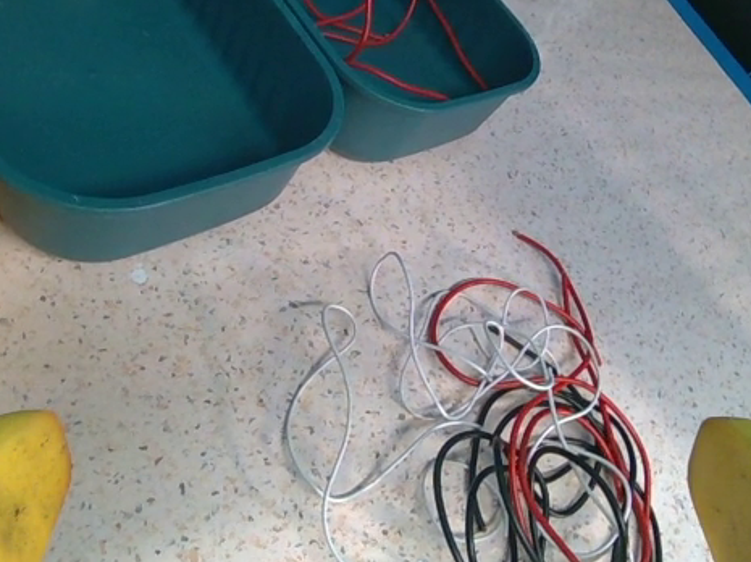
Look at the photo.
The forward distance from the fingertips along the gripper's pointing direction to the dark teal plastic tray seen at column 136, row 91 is 26.0 cm.
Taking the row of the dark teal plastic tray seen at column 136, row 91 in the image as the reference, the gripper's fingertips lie below it.
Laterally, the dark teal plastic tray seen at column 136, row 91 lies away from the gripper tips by 13.0 cm to the left.
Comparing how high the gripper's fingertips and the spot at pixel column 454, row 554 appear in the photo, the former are higher.
